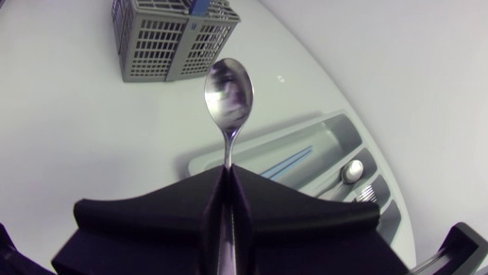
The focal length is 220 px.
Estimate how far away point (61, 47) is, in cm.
25.3
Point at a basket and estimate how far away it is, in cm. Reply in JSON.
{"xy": [170, 41], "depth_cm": 24.7}
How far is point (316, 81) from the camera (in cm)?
56.0
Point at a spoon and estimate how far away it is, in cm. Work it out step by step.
Location: (229, 90)
Opposite edges: (212, 117), (251, 106)
Size in the image = sqrt((251 - 212)^2 + (117 - 106)^2) = 41 px
Physical size: about 2.1 cm
Distance = focal length * physical size / size in the image = 220 * 2.1 / 41 = 11.3 cm
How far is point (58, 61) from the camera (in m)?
0.237
